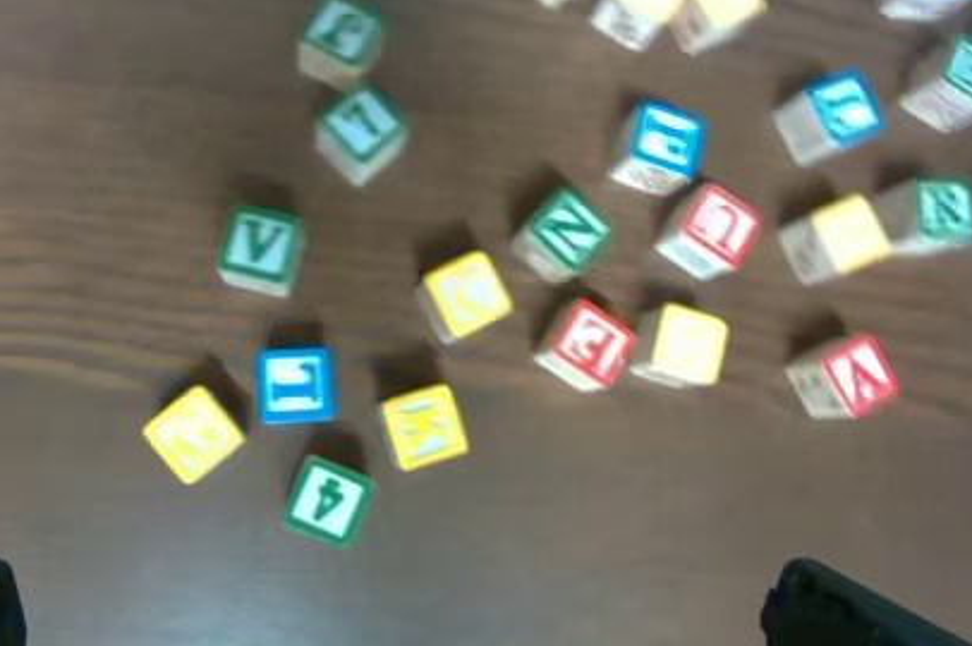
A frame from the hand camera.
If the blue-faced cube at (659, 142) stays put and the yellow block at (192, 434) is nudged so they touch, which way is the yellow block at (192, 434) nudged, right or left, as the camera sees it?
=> right
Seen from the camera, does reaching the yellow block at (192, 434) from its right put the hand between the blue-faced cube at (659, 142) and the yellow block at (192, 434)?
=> yes
